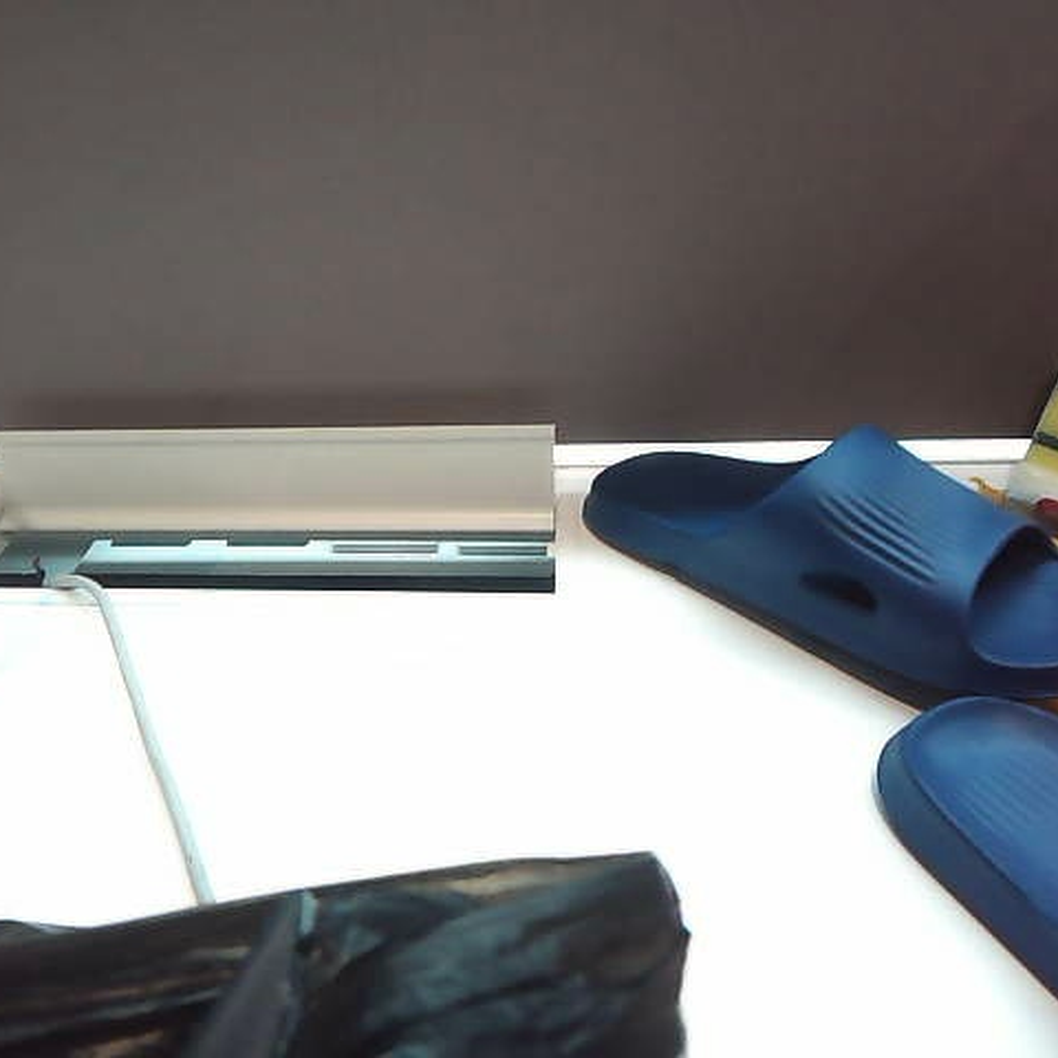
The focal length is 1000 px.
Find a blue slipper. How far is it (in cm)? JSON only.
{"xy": [856, 549], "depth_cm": 45.7}
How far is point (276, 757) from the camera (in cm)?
46.5
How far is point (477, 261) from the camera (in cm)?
59.0
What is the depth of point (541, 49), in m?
0.520
